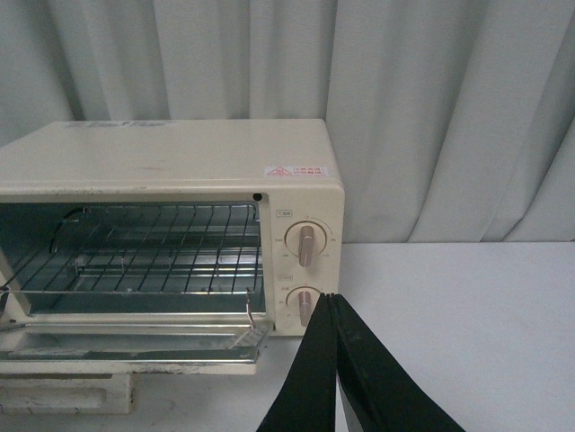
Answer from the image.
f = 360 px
**Question:** Can you tell how far the knobs at (x=305, y=246) is from the camera? [millimeters]
**Answer:** approx. 306 millimeters

**Question:** Does pixel (x=22, y=49) lie farther from the camera than pixel (x=445, y=397)?
**Answer:** yep

**Question:** What's nearer the camera in this picture, pixel (x=387, y=256) or pixel (x=48, y=337)?
**Answer:** pixel (x=48, y=337)

**Question:** Need depth of pixel (x=172, y=73) from the camera. [millimeters]
**Answer:** approx. 426 millimeters

**Question:** What's the distance to pixel (x=255, y=31) from the camera position? [millimeters]
**Answer:** approx. 397 millimeters

